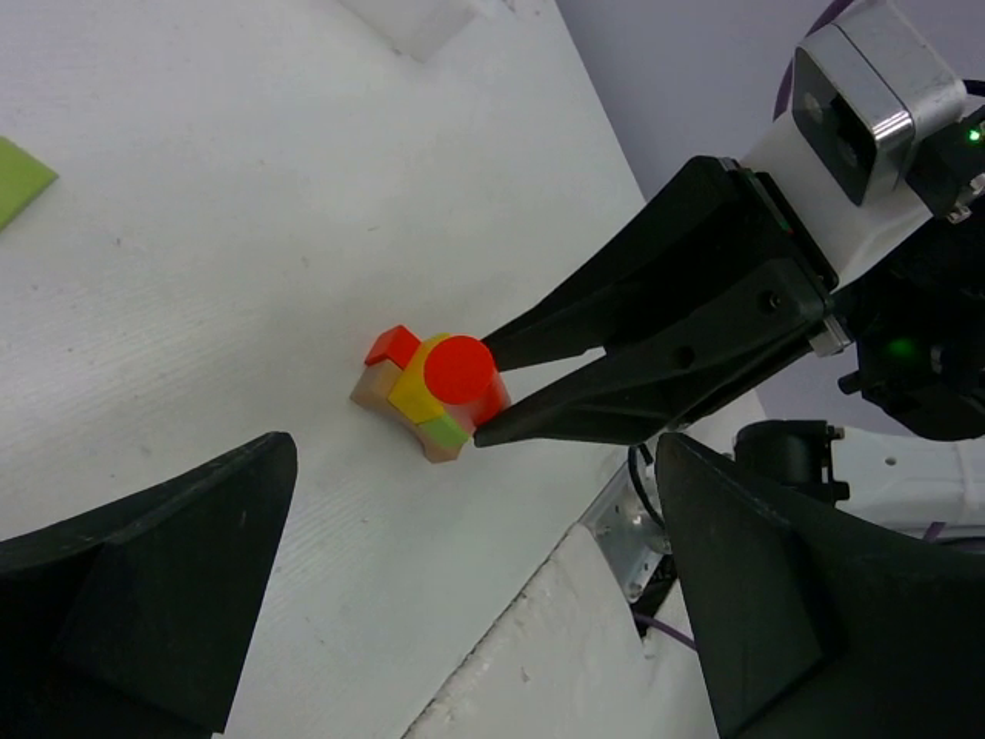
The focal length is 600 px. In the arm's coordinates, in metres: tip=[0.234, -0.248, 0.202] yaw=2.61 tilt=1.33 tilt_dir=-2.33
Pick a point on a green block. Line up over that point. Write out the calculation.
Green block: pixel (25, 177)
Where the gripper would land: (192, 548)
Gap right in the picture ≈ -0.107 m
Gap up in the picture ≈ 0.149 m
Picture right, in the arm's axes = (cos(yaw), sin(yaw)) = (cos(2.61), sin(2.61)) = (-0.862, 0.507)
Picture up, in the arm's axes = (-sin(yaw), cos(yaw)) = (-0.507, -0.862)
Move = gap right × picture right + gap up × picture up = -0.107 × (-0.862, 0.507) + 0.149 × (-0.507, -0.862) = (0.017, -0.183) m
Goal = tip + move = (0.234, -0.248) + (0.017, -0.183) = (0.251, -0.431) m
Distance to move = √(0.017² + (-0.183)²) = 0.184 m
Lined up before moving (within 0.02 m)? 0.184 ≥ 0.02, so no
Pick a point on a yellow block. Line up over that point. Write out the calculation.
Yellow block: pixel (411, 399)
Where the gripper would land: (192, 548)
Gap right in the picture ≈ 0.091 m
Gap up in the picture ≈ 0.088 m
Picture right, in the arm's axes = (cos(yaw), sin(yaw)) = (cos(2.61), sin(2.61)) = (-0.862, 0.507)
Picture up, in the arm's axes = (-sin(yaw), cos(yaw)) = (-0.507, -0.862)
Move = gap right × picture right + gap up × picture up = 0.091 × (-0.862, 0.507) + 0.088 × (-0.507, -0.862) = (-0.123, -0.030) m
Goal = tip + move = (0.234, -0.248) + (-0.123, -0.030) = (0.111, -0.278) m
Distance to move = √((-0.123)² + (-0.030)²) = 0.127 m
Lined up before moving (within 0.02 m)? 0.127 ≥ 0.02, so no
